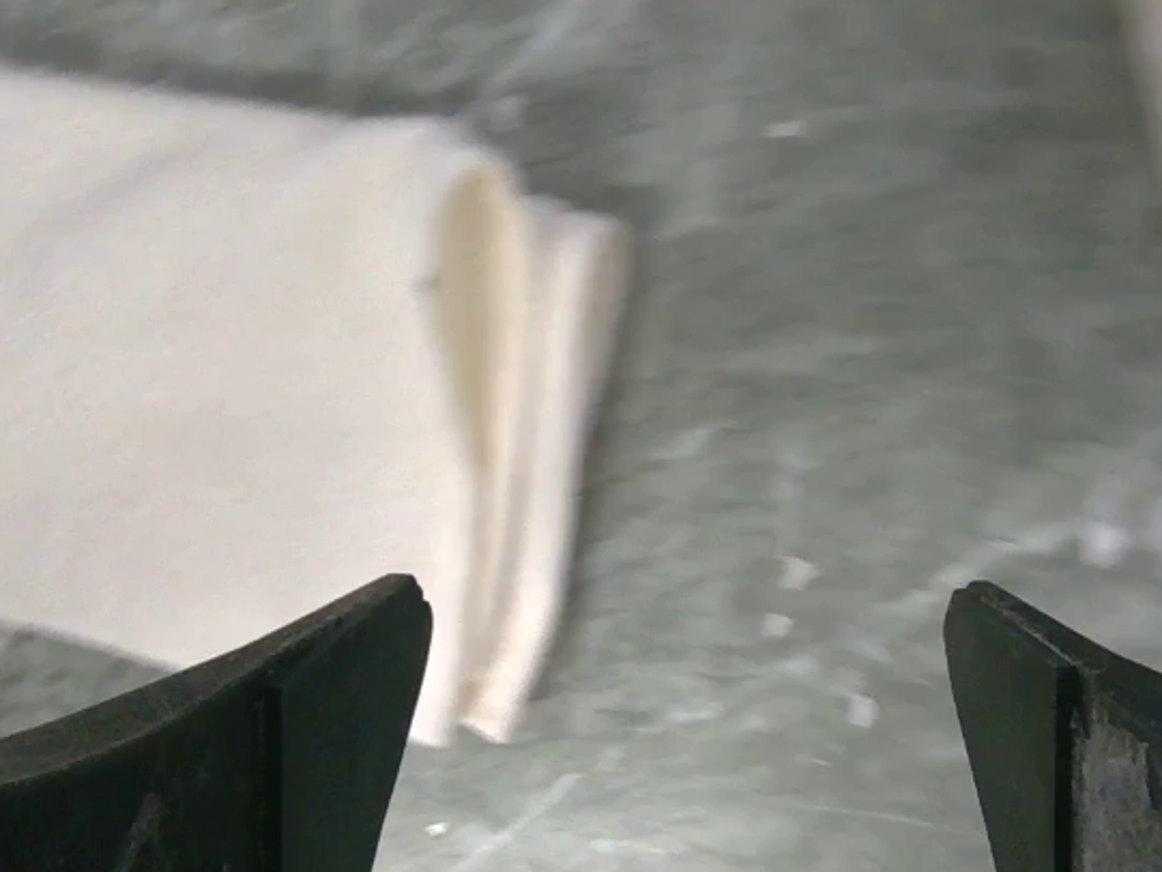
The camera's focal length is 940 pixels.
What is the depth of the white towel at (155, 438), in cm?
28.0
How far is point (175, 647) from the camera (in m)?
0.280
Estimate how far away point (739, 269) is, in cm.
24.5
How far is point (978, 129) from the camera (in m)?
0.232
